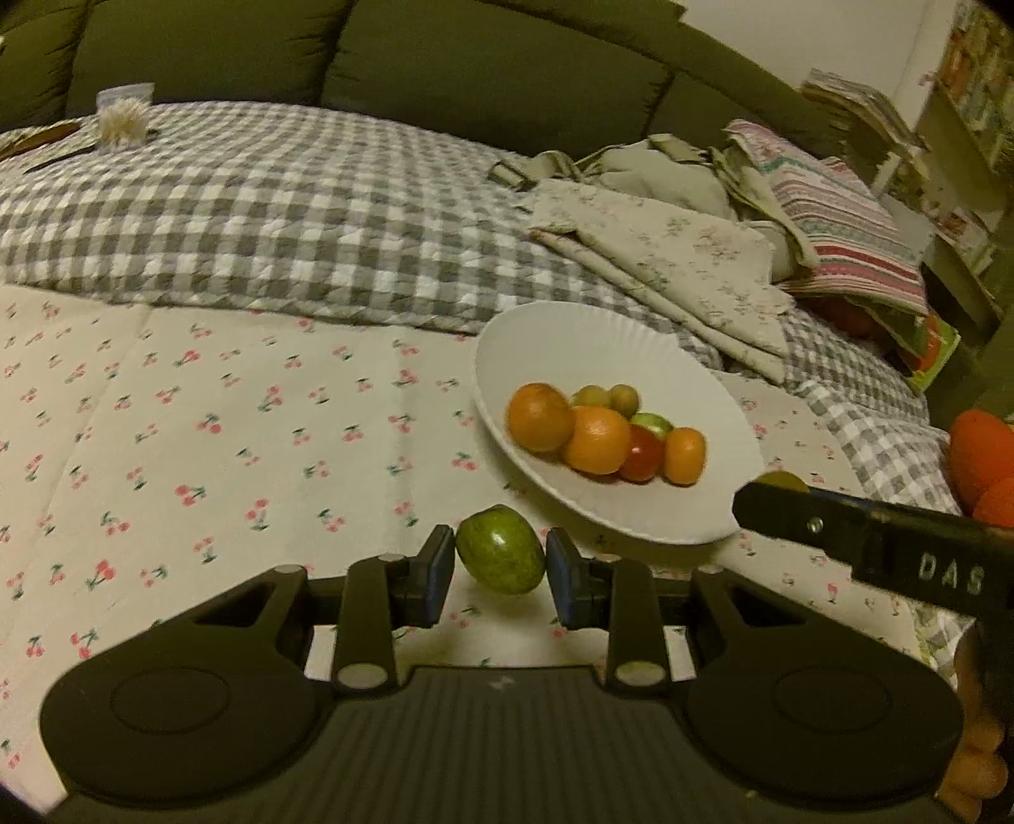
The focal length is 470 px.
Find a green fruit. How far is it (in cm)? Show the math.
Location: (498, 544)
Edges: (478, 512), (525, 593)
Apparent size = √((525 - 478)² + (593 - 512)²) = 94 px
Real size ≈ 3.1 cm
Distance from the camera = focal length · real size / apparent size = 470 · 3.1 / 94 = 15.5 cm
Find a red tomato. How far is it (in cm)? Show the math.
Location: (646, 456)
Edges: (636, 481), (650, 431)
Apparent size = √((650 - 636)² + (481 - 431)²) = 52 px
Real size ≈ 3.2 cm
Distance from the camera = focal length · real size / apparent size = 470 · 3.2 / 52 = 28.9 cm
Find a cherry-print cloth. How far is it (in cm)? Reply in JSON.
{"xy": [177, 453], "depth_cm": 21.4}
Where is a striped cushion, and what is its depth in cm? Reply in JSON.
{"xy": [867, 262], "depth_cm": 49.1}
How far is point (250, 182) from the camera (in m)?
0.307
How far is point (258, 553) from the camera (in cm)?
19.7
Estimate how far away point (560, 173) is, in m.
0.606
